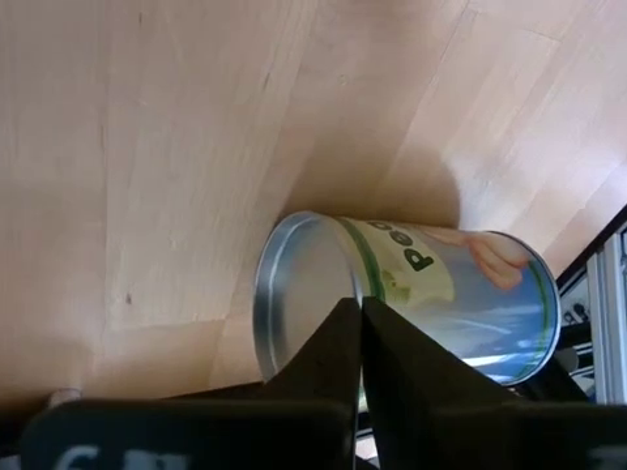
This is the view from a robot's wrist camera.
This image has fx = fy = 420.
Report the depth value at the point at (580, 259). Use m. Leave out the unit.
0.278
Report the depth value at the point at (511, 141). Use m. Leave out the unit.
0.172
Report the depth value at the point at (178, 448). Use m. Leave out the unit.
0.036
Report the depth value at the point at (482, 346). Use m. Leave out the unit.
0.129
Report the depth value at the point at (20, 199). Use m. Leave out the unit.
0.112
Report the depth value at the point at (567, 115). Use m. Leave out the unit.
0.174
